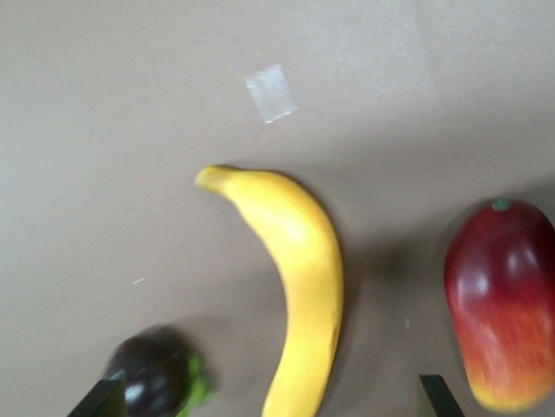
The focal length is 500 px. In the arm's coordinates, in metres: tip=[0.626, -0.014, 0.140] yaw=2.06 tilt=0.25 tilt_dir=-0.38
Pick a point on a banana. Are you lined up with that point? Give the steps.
Banana: at (302, 299)
Going straight down, the gripper lands at: (329, 255)
Offset right in the image ~ -0.016 m
Offset up in the image ~ -0.026 m
Image right, in the arm's axes = (cos(yaw), sin(yaw)) = (cos(2.06), sin(2.06)) = (-0.470, 0.883)
Image up, in the arm's axes = (-sin(yaw), cos(yaw)) = (-0.883, -0.470)
Move = offset right * image right + offset up * image up = -0.016 * (-0.470, 0.883) + (-0.026) * (-0.883, -0.470) = (0.030, -0.002) m
New position = tip + move = (0.626, -0.014) + (0.030, -0.002) = (0.656, -0.016) m
Distance to move = sqrt(0.030**2 + (-0.002)**2) = 0.030 m
Lined up (within 0.02 m)? 0.030 >= 0.02, so no
